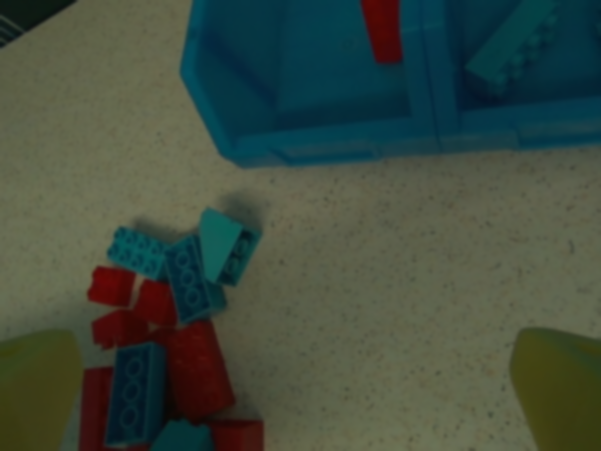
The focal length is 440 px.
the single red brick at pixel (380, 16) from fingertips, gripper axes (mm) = right: 68, up: 43, forward: 282
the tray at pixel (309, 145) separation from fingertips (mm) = 210
